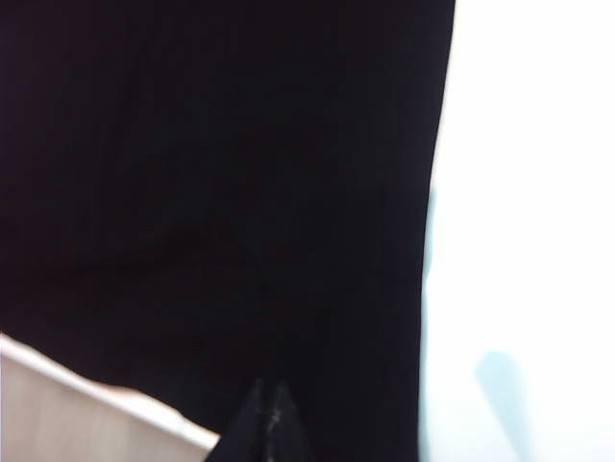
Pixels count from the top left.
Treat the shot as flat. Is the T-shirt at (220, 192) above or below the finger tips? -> above
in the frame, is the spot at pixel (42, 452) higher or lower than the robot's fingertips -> lower
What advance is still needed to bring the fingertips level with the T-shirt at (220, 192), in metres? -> 0.135m
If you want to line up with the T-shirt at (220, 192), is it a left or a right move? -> left
